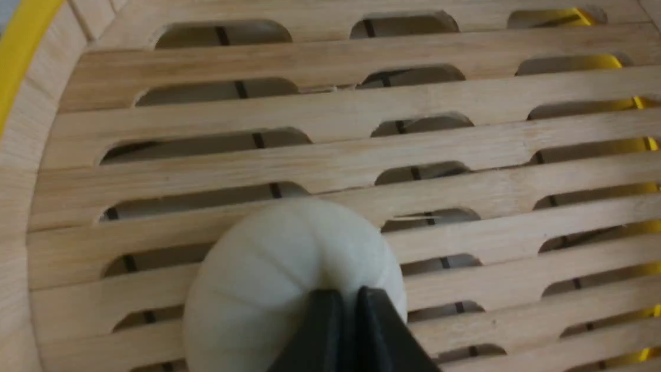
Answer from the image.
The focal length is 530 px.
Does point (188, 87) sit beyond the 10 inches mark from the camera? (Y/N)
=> N.
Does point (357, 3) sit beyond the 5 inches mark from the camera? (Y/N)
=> Y.
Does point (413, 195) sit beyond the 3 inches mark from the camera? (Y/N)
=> Y.
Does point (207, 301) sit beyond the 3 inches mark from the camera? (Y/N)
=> Y.
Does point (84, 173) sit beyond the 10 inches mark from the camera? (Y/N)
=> N.
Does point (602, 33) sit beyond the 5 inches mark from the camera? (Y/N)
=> Y.
